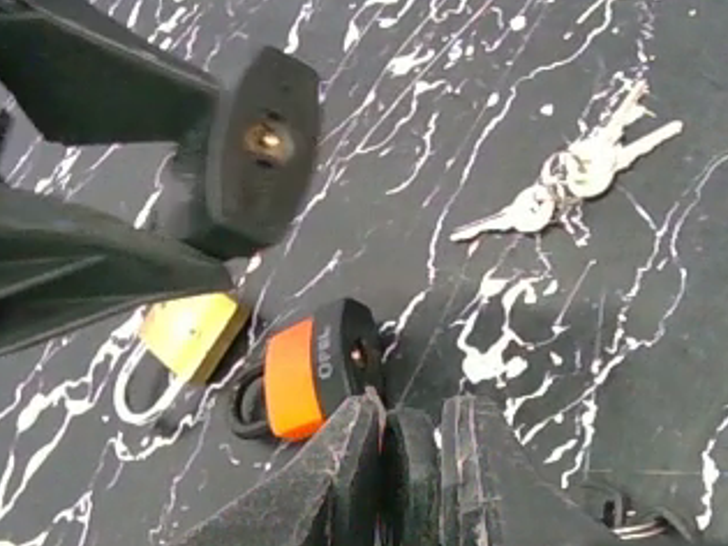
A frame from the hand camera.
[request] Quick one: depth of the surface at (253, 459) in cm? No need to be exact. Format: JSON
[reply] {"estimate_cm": 37}
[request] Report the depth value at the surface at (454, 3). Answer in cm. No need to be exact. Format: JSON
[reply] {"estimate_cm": 40}
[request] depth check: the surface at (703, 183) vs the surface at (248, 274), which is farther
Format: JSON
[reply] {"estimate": "surface at (248, 274)"}
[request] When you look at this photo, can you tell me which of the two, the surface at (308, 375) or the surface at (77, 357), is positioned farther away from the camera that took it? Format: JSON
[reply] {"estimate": "surface at (77, 357)"}
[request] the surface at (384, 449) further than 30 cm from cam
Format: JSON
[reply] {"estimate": false}
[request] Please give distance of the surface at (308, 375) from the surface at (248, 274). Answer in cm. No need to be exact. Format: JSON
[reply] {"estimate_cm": 9}
